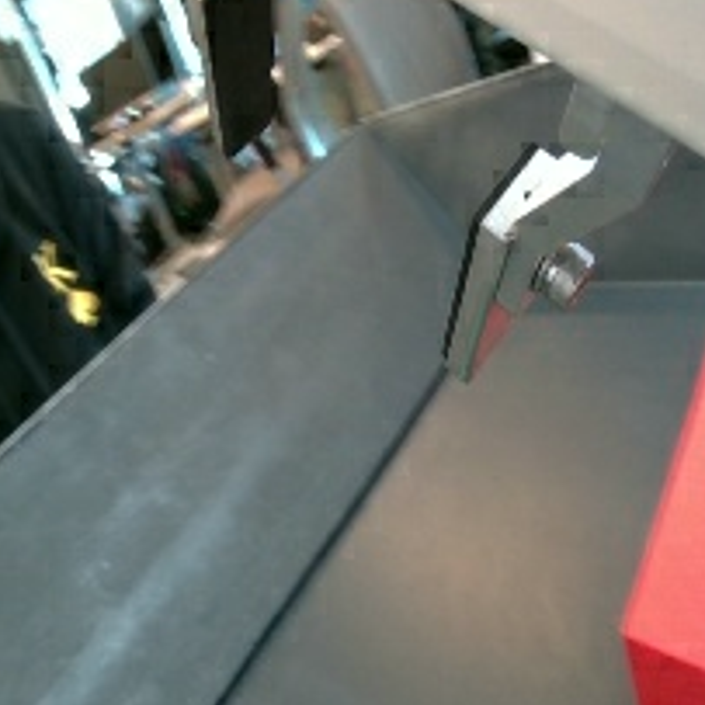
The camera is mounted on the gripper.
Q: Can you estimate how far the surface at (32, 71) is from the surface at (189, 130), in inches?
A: Roughly 91.2 inches
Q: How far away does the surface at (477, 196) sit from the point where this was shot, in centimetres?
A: Roughly 55.5 centimetres
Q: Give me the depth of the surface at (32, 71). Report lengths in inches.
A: Roughly 161.1 inches
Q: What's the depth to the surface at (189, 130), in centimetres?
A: Roughly 274.2 centimetres
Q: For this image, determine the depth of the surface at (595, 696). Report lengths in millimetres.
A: Roughly 271 millimetres
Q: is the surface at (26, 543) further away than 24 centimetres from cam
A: Yes
